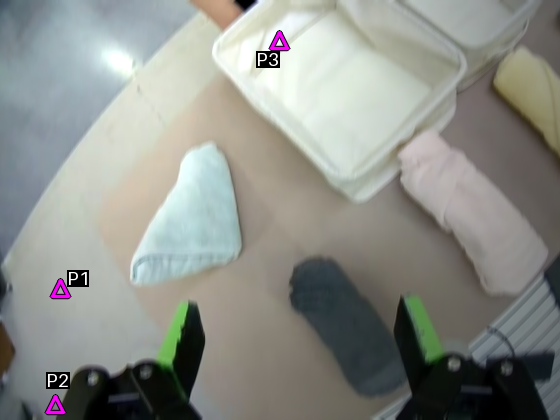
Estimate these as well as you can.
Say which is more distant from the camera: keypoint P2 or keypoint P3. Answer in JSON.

{"estimate": "keypoint P2"}

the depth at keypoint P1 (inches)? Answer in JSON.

{"estimate_in": 71.1}

